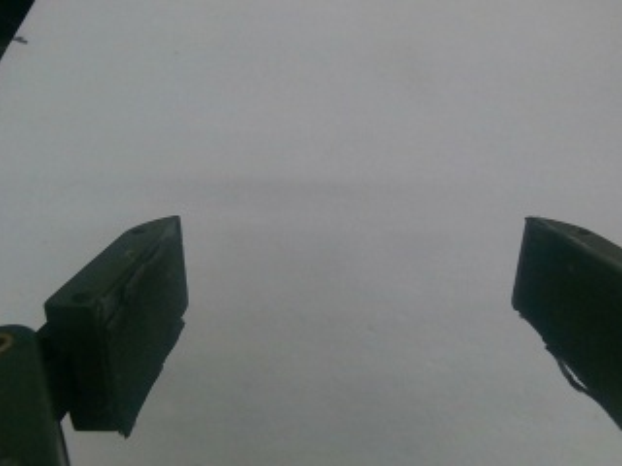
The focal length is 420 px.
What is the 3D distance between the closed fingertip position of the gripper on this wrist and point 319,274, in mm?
43

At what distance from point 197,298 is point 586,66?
0.262 meters

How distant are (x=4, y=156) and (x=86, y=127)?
0.109 feet

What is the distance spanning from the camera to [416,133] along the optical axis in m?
0.202

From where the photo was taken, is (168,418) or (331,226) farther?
(331,226)

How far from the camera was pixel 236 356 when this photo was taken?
132 millimetres

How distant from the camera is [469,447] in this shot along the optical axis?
0.123m

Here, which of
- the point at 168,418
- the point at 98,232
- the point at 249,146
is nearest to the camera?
the point at 168,418

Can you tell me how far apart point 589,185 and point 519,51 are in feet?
0.354

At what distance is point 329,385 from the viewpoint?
5.11 inches

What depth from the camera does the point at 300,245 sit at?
15.8cm

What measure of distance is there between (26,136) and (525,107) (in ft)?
0.787

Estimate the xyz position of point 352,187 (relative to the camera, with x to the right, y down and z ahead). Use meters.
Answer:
(0.017, -0.019, 0.178)

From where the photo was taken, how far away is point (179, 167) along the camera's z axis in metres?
0.174

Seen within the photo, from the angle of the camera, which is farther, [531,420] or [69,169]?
[69,169]

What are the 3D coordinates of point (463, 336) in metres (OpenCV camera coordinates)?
(0.052, 0.035, 0.144)

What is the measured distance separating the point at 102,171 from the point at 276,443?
123 mm

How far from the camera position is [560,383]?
0.138m

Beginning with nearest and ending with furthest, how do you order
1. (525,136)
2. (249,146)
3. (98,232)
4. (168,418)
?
(168,418), (98,232), (249,146), (525,136)

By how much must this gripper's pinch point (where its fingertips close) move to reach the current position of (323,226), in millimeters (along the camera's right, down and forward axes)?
(-4, -5, 53)

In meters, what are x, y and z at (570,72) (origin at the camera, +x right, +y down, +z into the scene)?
(0.153, -0.094, 0.248)

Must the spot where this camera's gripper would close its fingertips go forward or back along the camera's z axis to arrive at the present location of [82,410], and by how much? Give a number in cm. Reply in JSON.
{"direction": "back", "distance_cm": 4.4}

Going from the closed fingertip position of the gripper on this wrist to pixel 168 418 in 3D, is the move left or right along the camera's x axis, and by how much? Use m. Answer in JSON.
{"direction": "left", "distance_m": 0.050}

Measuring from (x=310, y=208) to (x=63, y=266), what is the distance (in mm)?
91

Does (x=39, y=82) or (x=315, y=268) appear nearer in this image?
(x=315, y=268)

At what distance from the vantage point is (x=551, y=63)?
0.827 ft

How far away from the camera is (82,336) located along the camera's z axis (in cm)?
6.4
